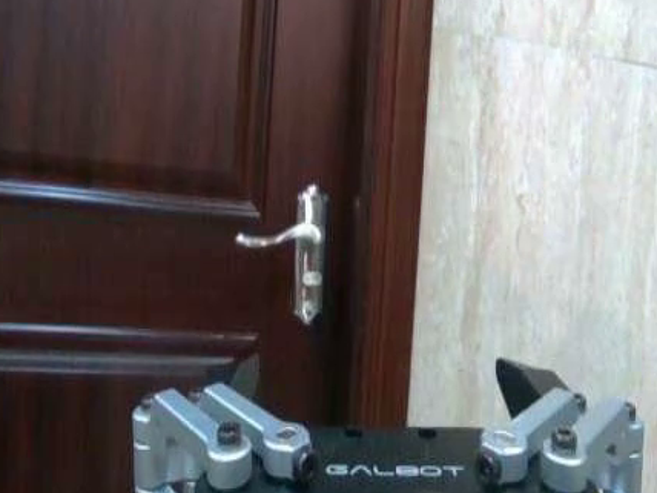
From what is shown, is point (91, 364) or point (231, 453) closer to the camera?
point (231, 453)

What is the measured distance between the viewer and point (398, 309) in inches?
24.26

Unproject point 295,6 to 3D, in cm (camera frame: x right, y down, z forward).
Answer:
(-4.5, -25.3, 68.7)

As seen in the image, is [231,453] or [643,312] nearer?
[231,453]

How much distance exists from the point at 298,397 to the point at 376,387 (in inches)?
5.94

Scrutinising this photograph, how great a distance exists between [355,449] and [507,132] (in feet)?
1.903

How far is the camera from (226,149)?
0.686 meters

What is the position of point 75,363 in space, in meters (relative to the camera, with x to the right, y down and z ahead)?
(-0.329, 0.113, 0.675)

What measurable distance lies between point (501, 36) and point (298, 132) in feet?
0.958

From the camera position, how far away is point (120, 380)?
0.686m

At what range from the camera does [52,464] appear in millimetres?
682

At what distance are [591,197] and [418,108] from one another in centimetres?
27.9

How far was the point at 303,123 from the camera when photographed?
2.297 feet

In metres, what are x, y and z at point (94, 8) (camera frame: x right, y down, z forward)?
(-0.303, -0.233, 0.647)

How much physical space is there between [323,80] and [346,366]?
0.980 feet

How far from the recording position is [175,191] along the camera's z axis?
68.0 cm

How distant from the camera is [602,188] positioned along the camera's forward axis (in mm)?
677

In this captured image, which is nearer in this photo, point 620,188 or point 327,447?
point 327,447

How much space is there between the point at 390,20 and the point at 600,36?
12.22 inches

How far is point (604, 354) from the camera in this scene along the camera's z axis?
0.694 m

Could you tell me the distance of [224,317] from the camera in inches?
27.62
